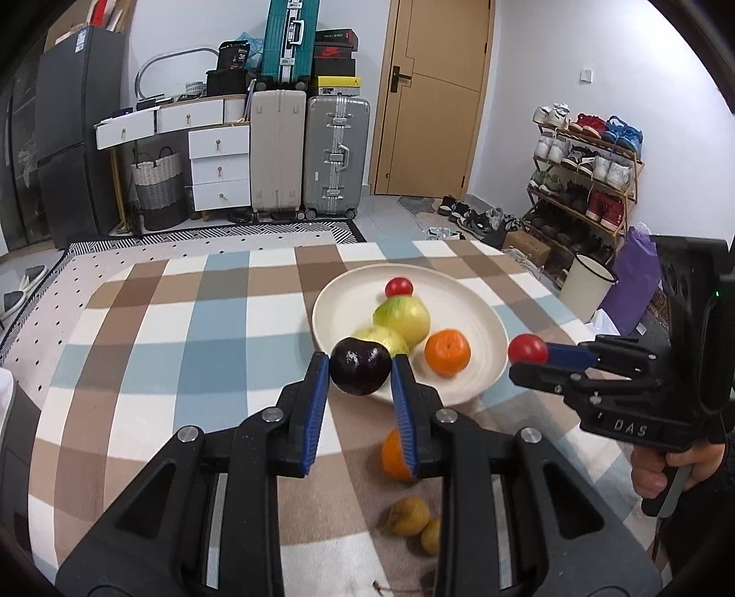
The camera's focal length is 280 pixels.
Along the viewing direction, how far away is pixel column 218, row 181?
=> about 1352 mm
Out of pixel column 301, row 240 and pixel column 247, row 470, which is closer in?
=> pixel column 247, row 470
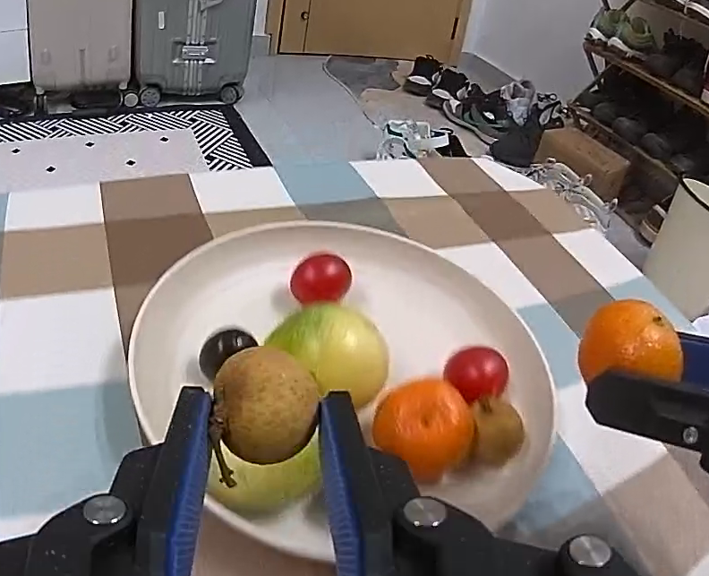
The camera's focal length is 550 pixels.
Along the viewing direction, how far away is pixel column 122, row 427?
=> about 214 mm
Out of pixel column 49, row 244 and pixel column 248, row 528, which is closer in?
=> pixel column 248, row 528
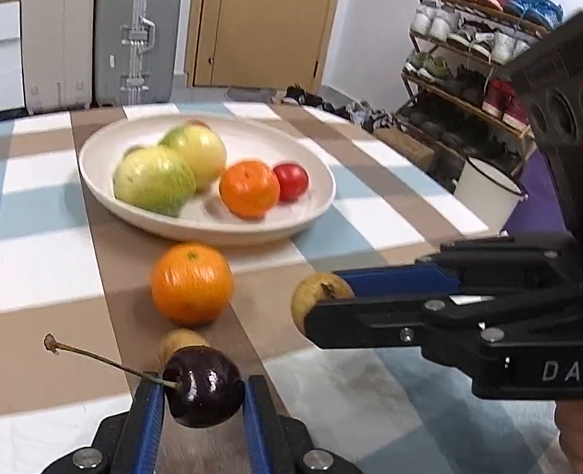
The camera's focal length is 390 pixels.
Along the viewing direction, how far away is pixel column 22, row 36?
=> about 1089 mm
Out of pixel column 79, row 189 and pixel column 16, row 290, which is closer in?
=> pixel column 16, row 290
